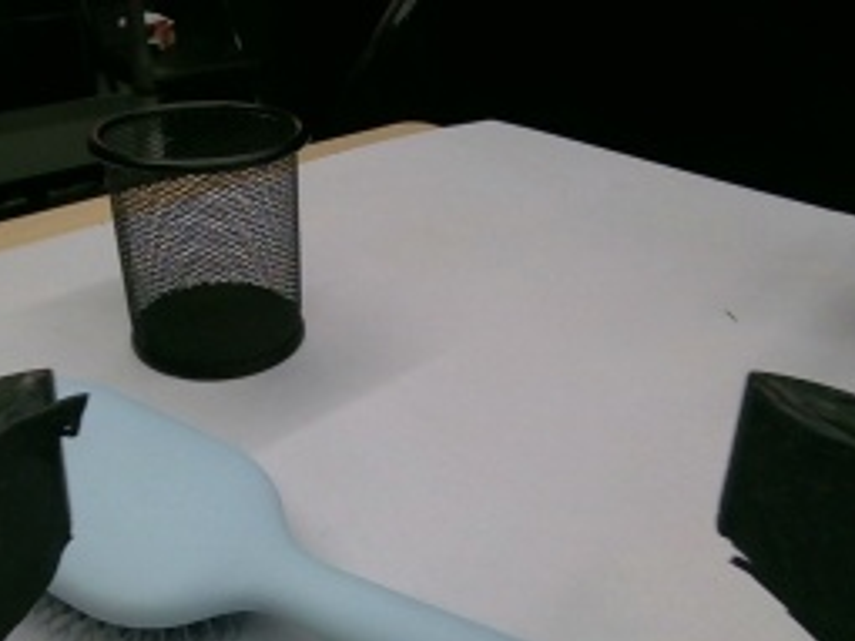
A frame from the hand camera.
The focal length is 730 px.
What depth does the camera see the brush at, in cm? -> Roughly 20.2 centimetres from the viewpoint.
What's the span of the cup along its longest direction, in cm? -> I'd say 12.5 centimetres.
In the real world, how wide is the cup, in cm? -> 7.3 centimetres wide.
